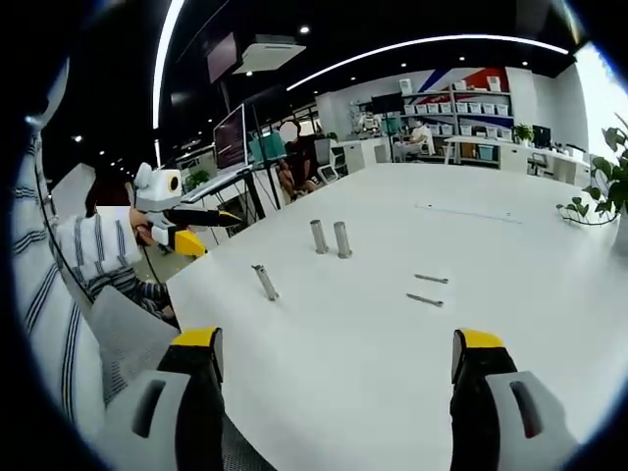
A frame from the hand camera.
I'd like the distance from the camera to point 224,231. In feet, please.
I'd say 6.4 feet.
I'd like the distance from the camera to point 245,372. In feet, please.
I'd say 0.7 feet.
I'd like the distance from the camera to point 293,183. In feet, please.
I'd say 7.5 feet.
